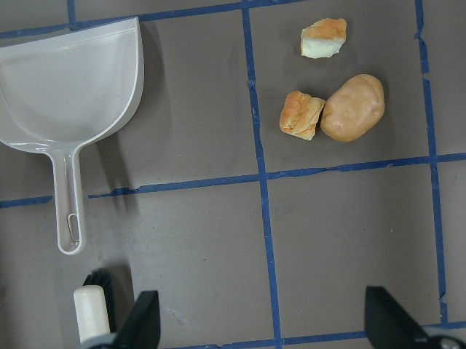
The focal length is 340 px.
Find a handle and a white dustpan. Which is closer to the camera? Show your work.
Handle: pixel (67, 174), depth: about 41.2 cm
White dustpan: pixel (71, 86), depth: about 47.3 cm
Depths: 41.2 < 47.3
Closer: handle
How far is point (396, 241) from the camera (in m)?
0.47
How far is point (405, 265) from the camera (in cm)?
47.4
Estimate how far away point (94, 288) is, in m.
0.44
